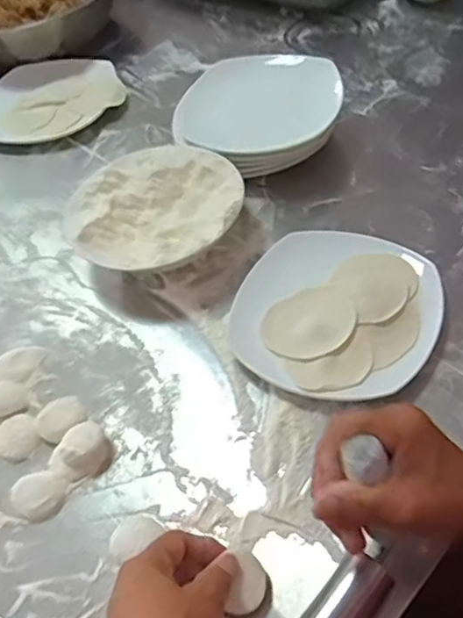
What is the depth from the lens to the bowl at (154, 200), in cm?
62.8
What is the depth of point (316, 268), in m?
0.546
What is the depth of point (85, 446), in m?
0.480
